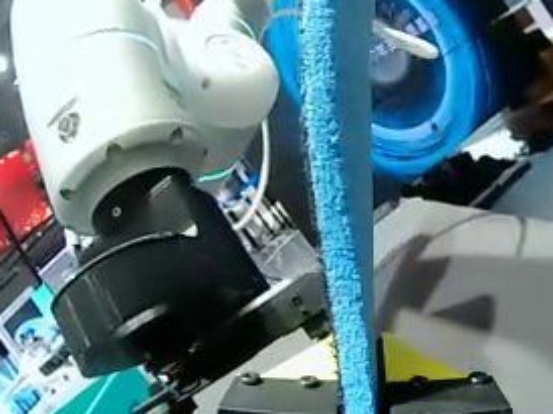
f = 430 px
point (x=71, y=5) vs point (x=101, y=320) depth delta (metres): 0.09
more distant of point (x=204, y=259) / point (x=493, y=227): point (x=493, y=227)
lens-to-point (x=186, y=289) distance (metres): 0.15
viewer distance to point (x=128, y=186) (metres): 0.20
point (x=87, y=158) depth (metres): 0.19
